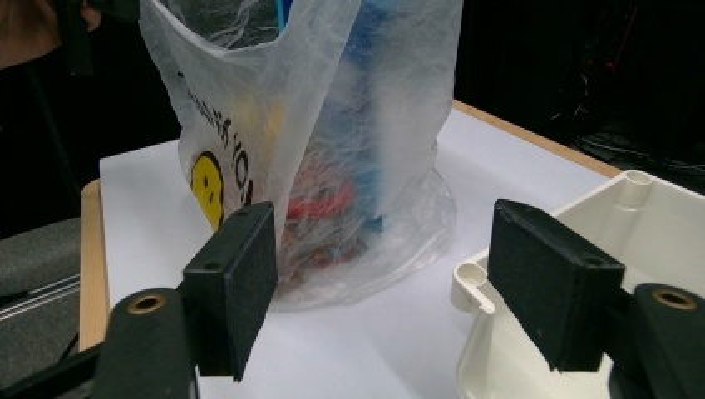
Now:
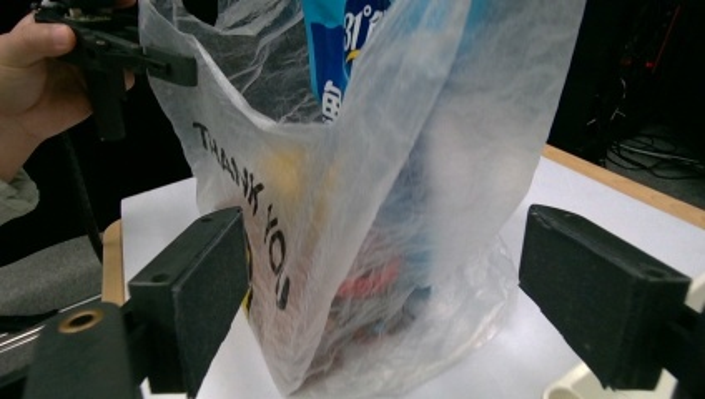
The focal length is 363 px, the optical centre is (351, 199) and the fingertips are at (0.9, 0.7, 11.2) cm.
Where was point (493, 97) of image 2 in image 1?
[411, 22]
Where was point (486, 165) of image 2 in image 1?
[411, 83]
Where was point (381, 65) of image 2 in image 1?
out of view
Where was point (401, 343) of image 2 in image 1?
[355, 265]
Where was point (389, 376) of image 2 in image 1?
[342, 287]
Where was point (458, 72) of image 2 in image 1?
[384, 0]
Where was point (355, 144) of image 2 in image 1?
[302, 51]
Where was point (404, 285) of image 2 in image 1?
[357, 211]
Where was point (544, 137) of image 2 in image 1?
[453, 58]
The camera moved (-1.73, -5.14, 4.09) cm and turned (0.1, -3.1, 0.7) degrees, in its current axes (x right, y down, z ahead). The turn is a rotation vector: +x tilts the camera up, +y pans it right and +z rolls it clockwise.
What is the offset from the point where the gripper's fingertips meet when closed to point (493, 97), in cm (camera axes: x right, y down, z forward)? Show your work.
Match in image 1: (411, 22)
Lens distortion: small
With the camera's turn undone = (411, 22) rotated by (-0.1, 3.1, -0.7) degrees = (429, 20)
Shift in y = 20 − 97 = -77 px
Pixels from centre = 20 − 199 = -179 px
Depth = (focal length × move down − pixels from centre × move ahead) / shift = (363 × (-5.14) − (-179) × 4.09) / (-77) = (-1865.82 − (-732.11)) / (-77) = -1133.71 / (-77) = 14.7 cm
Right of the camera = (x − centre x) × depth / focal length = (493 − 351) × 14.7 / 363 = 5.8 cm
Down from the camera = (y − centre y) × depth / focal length = (97 − 199) × 14.7 / 363 = -4.1 cm
From the fingertips = (right, down, depth) − fingertips = (5.8, -4.1, 14.7) − (0.9, 0.7, 11.2) = (4.9, -4.8, 3.5) cm
Between the fingers? no
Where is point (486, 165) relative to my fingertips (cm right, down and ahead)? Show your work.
Match in image 1: (411, 83)
Lens distortion: small
With the camera's turn undone = (411, 83) rotated by (-0.1, 3.1, -0.7) degrees = (430, 82)
Shift in y = 82 − 165 = -83 px
Pixels from centre = 82 − 199 = -117 px
Depth = (focal length × move down − pixels from centre × move ahead) / shift = (363 × (-5.14) − (-117) × 4.09) / (-83) = (-1865.82 − (-478.53)) / (-83) = -1387.29 / (-83) = 16.7 cm
Right of the camera = (x − centre x) × depth / focal length = (486 − 351) × 16.7 / 363 = 6.2 cm
Down from the camera = (y − centre y) × depth / focal length = (165 − 199) × 16.7 / 363 = -1.6 cm
From the fingertips = (right, down, depth) − fingertips = (6.2, -1.6, 16.7) − (0.9, 0.7, 11.2) = (5.3, -2.3, 5.5) cm
Between the fingers? no
